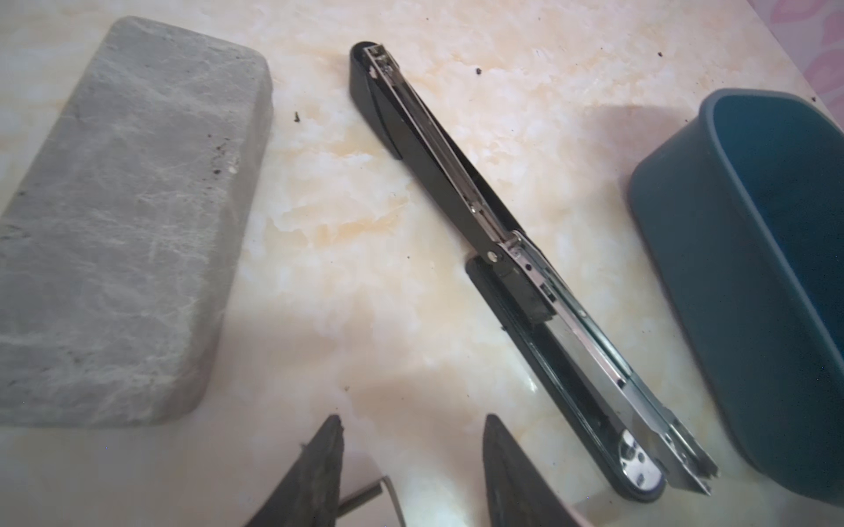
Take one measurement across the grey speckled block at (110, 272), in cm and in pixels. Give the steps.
Physical size ≈ 15.7 cm
Endpoints: (73, 425), (171, 26)
Size in pixels = √((171 − 73)² + (425 − 26)²) = 411 px
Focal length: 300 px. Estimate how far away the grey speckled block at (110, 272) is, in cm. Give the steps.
Depth = focal length × physical size ÷ size in pixels = 300 × 15.7 ÷ 411 = 11.5 cm
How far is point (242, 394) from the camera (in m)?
0.129
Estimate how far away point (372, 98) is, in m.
0.174
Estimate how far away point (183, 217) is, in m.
0.113
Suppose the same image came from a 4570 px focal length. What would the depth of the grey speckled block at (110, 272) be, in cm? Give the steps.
Depth = focal length × physical size ÷ size in pixels = 4570 × 15.7 ÷ 411 = 174.6 cm
